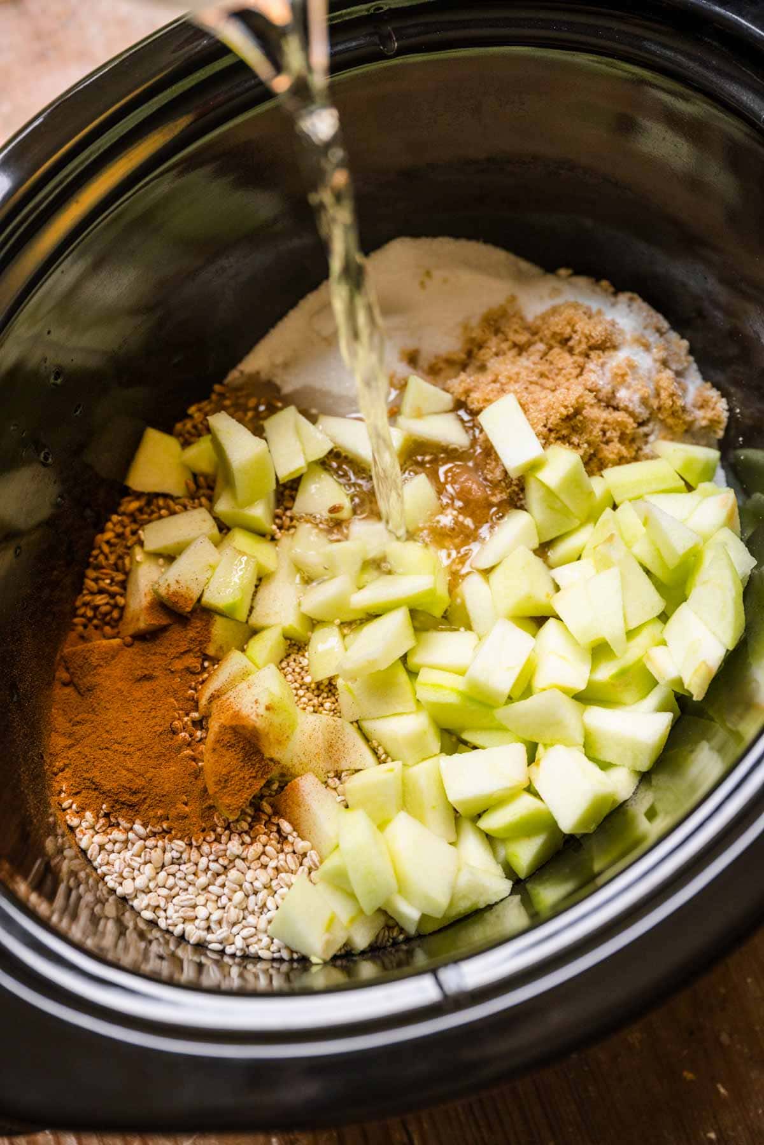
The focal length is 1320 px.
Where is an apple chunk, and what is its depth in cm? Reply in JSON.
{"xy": [421, 864], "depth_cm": 37.0}
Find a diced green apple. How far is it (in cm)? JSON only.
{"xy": [719, 599], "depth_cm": 37.4}
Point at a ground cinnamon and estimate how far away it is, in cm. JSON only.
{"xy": [130, 728], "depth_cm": 39.9}
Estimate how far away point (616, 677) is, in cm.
38.4
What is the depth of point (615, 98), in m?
0.399
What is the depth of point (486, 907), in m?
0.377
